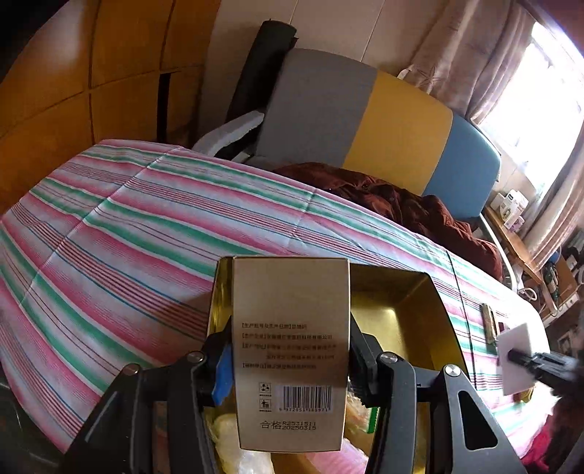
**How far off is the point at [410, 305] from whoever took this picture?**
28.8 centimetres

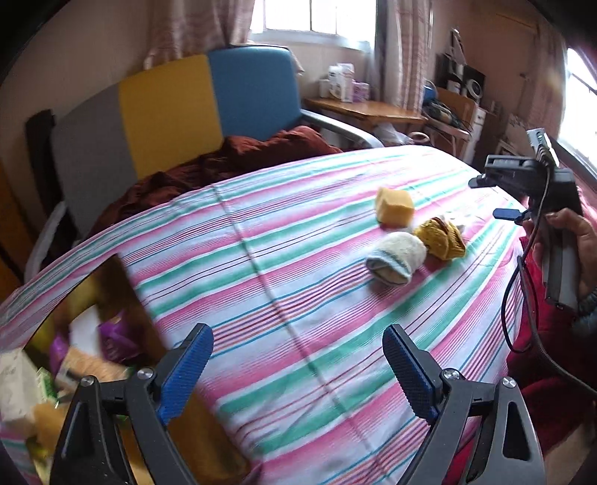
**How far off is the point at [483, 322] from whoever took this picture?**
20.6 centimetres

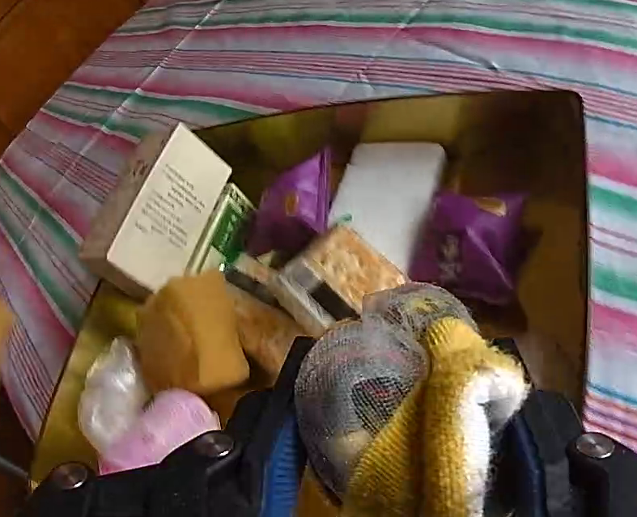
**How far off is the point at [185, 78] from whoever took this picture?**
52.1 centimetres

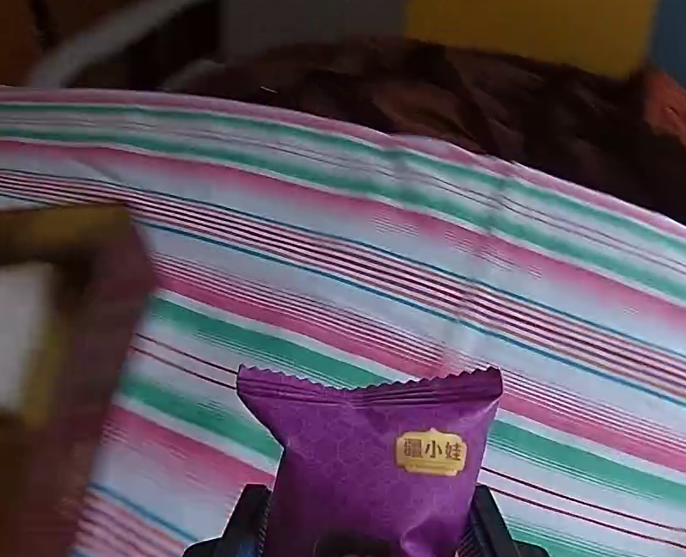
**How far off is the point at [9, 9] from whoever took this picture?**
90.9 centimetres

